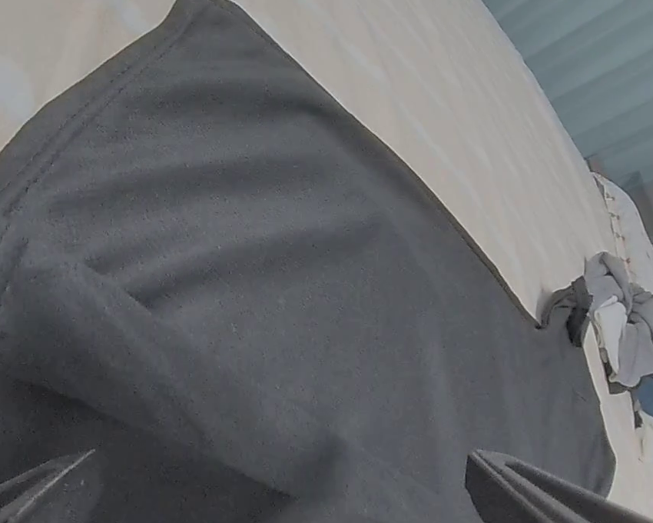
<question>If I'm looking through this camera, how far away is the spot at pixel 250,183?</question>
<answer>159 millimetres</answer>
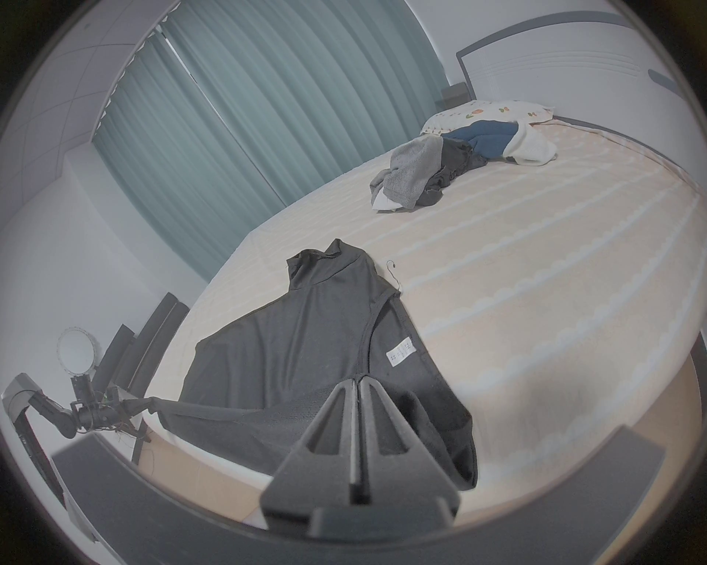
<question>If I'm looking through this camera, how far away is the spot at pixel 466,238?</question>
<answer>268 millimetres</answer>
